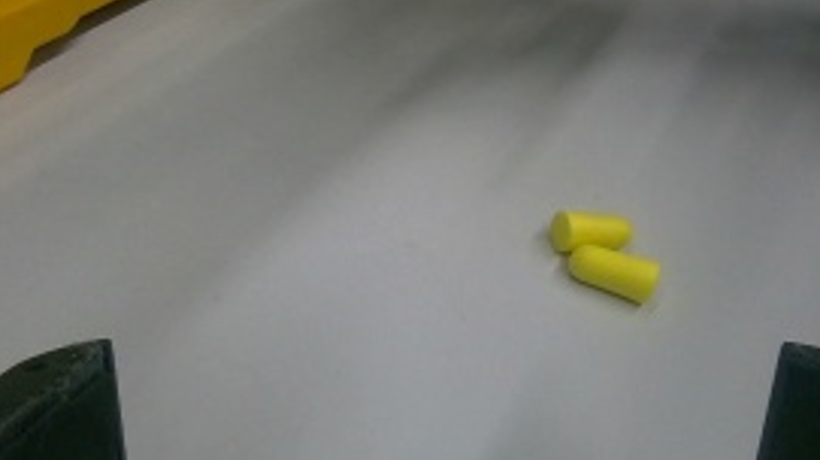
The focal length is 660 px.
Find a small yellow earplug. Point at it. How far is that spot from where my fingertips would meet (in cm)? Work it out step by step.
Where the fingertips would meet: at (437, 364), depth ≈ 11.4 cm
Small yellow earplug: at (624, 273), depth ≈ 18.9 cm
Ahead = object depth - fingertip depth = 18.9 - 11.4 = 7.5 cm
Right of the fingertips ≈ 6.0 cm
Down from the fingertips ≈ -2.1 cm
Straight-line distance = √(ahead² + right² + down²) = √(7.5² + 6.0² + (-2.1)²) = 9.8 cm
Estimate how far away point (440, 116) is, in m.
0.243
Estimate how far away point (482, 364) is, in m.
0.176
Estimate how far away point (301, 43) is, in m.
0.260
